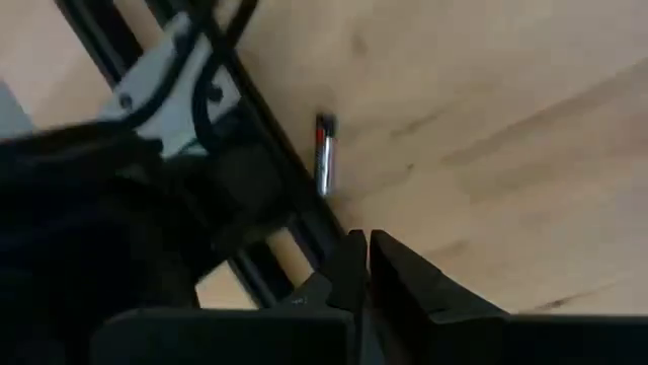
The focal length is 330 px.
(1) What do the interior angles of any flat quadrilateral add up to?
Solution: They add up to 360 degrees.
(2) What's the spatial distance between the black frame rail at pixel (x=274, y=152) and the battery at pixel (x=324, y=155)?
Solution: about 2.5 centimetres
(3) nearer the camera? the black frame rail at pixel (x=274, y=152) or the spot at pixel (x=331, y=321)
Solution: the spot at pixel (x=331, y=321)
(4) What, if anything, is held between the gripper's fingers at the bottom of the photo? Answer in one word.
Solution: Nothing
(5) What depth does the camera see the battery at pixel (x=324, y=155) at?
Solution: about 16.6 centimetres
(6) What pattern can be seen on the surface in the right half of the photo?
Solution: Wood grain with darker streaks
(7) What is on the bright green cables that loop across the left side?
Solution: The cables looping across the left side are black, not bright green.
